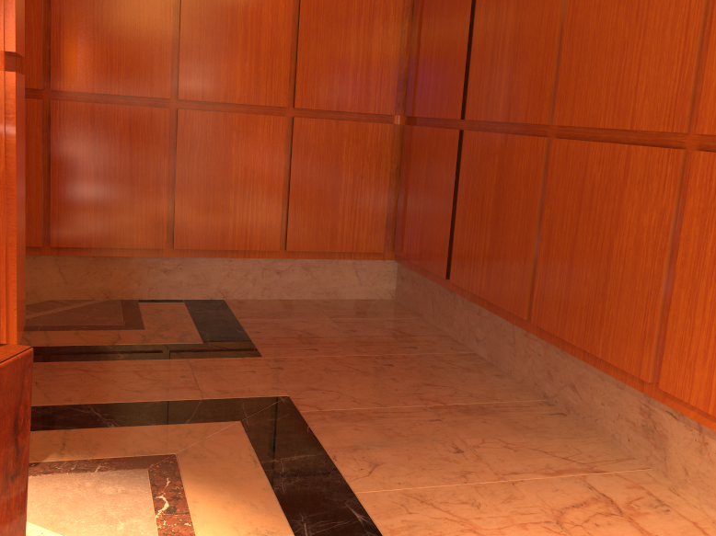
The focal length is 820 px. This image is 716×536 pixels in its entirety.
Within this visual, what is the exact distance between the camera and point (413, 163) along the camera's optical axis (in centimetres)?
455

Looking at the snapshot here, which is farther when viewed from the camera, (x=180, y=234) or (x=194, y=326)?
(x=180, y=234)

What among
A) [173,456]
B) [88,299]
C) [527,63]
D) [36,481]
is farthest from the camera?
[88,299]

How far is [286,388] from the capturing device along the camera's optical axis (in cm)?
321

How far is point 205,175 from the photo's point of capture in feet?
14.4

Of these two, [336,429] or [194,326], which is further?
[194,326]

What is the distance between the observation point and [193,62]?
4266mm

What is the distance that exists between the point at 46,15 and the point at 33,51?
0.19 metres

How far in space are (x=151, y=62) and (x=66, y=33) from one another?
427 millimetres

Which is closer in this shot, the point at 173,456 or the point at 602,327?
the point at 173,456

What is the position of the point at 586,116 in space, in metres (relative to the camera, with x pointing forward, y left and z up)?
(2.98, -0.83, 0.55)

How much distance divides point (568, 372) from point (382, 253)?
1869 mm

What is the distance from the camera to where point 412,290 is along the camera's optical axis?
4679mm

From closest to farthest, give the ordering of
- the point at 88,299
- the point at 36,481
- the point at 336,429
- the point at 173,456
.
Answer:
the point at 36,481, the point at 173,456, the point at 336,429, the point at 88,299

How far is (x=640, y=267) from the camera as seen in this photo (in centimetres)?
269

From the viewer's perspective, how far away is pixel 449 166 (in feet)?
13.4

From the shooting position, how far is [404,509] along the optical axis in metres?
2.28

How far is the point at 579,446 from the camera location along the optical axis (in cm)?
284

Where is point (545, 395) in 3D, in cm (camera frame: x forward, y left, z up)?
(333, -76, -52)

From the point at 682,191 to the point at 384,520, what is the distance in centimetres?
135

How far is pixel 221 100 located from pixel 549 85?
187 centimetres

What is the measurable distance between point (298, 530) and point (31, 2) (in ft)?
10.1

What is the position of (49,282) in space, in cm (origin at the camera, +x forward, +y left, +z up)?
(430, 163, -8)
